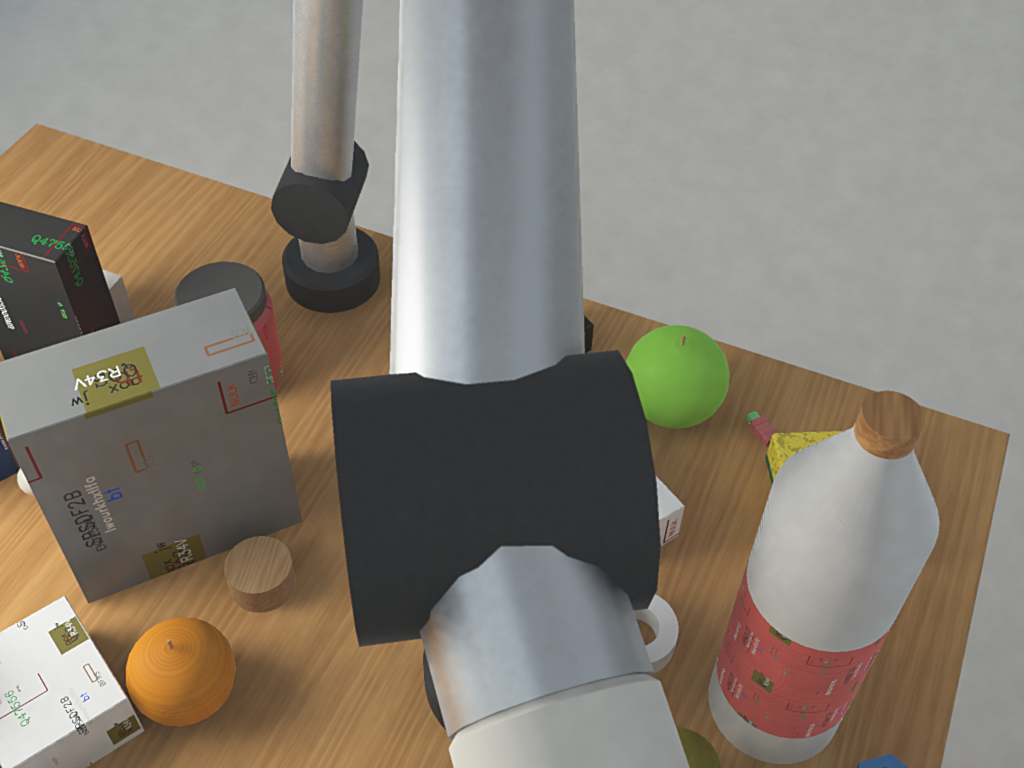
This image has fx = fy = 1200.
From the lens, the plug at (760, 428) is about 37.5 inches away.
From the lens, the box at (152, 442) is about 30.0 inches away.
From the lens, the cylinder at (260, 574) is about 33.0 inches away.
